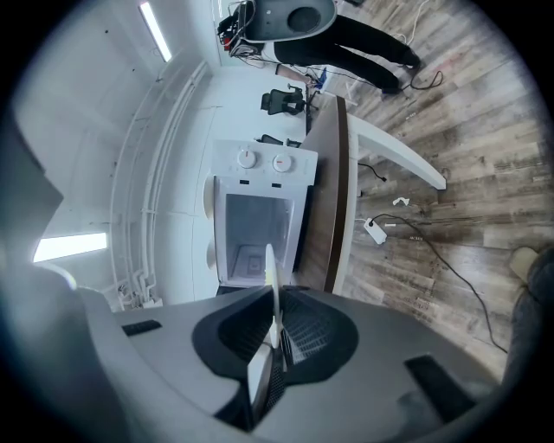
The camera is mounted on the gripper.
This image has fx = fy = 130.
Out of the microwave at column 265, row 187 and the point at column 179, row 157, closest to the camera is the microwave at column 265, row 187.
